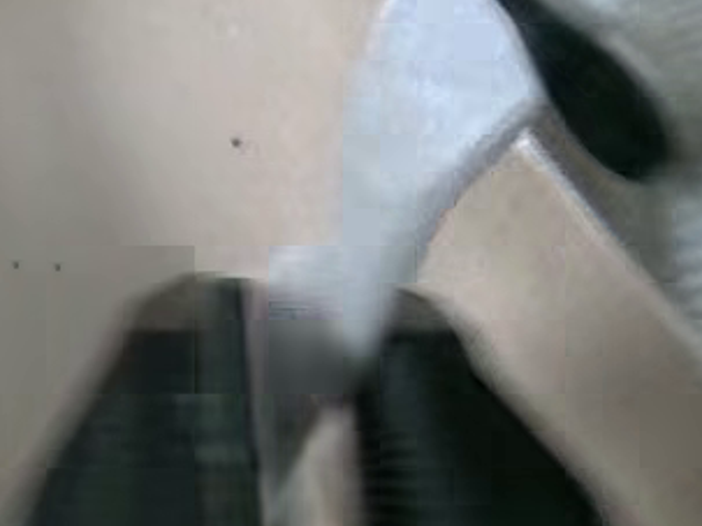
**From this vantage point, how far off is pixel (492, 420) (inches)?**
2.9

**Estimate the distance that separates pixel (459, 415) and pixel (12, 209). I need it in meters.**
0.153

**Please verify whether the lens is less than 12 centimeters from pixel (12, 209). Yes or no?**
No

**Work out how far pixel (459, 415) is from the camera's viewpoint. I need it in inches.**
2.9

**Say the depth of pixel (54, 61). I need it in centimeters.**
20.1

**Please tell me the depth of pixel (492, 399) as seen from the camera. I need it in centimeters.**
7.6

